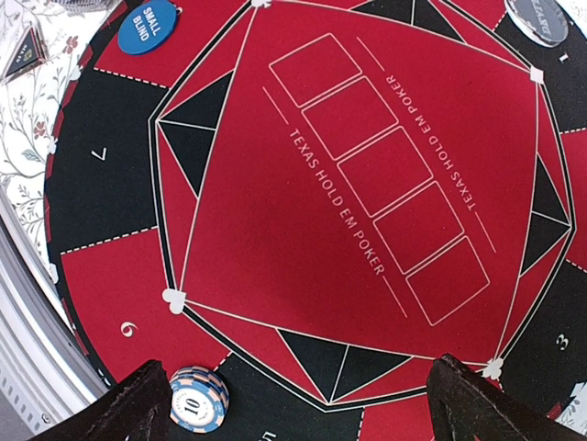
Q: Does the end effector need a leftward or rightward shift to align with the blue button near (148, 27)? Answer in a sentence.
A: The blue button near (148, 27) is positioned to the gripper's left.
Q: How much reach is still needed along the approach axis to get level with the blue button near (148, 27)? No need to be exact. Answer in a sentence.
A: The forward offset of the blue button near (148, 27) from the gripper's fingertips along the approach axis is 6 in.
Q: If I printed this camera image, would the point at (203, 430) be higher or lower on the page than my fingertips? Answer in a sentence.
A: The point at (203, 430) is lower in the camera image.
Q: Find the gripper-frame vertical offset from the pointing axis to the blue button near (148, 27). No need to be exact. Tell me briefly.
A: Go 5 in up.
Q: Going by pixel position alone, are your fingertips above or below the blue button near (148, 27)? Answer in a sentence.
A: In the image, the fingertips are below the blue button near (148, 27).
